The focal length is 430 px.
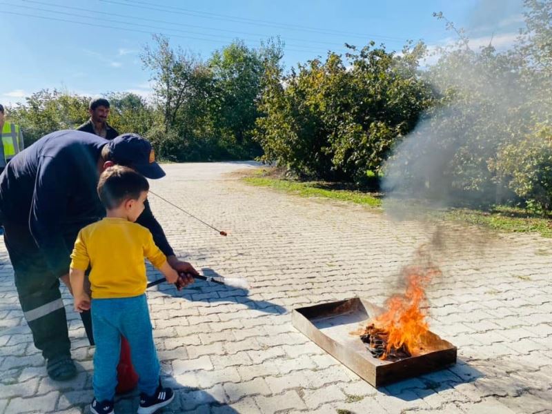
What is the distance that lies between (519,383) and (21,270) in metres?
3.43

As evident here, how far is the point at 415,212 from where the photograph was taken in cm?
980

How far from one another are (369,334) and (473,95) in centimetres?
753

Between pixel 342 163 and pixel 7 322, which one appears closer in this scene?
pixel 7 322

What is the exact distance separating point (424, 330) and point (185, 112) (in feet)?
108

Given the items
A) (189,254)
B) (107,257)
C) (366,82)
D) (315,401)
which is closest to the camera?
(107,257)

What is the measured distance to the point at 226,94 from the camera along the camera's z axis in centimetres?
3481

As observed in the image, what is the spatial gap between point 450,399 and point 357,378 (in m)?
0.59

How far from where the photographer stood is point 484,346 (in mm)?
3393

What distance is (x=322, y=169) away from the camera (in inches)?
610

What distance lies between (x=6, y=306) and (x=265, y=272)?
281cm

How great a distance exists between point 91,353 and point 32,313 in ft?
1.89

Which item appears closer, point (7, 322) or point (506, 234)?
point (7, 322)

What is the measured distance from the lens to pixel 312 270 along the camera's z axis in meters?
5.53

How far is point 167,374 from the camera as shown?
2.94 metres

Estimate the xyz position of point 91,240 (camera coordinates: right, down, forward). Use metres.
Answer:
(-0.96, 0.17, 2.22)

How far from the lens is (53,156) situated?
2.42 metres

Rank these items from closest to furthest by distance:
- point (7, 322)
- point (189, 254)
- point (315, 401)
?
point (315, 401)
point (7, 322)
point (189, 254)

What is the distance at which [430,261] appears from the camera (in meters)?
4.88

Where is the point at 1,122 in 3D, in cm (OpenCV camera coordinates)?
(-388, -119, 601)

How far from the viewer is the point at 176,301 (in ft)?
14.4

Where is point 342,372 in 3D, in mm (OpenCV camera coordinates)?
(469, 1164, 2998)

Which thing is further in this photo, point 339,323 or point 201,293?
point 201,293
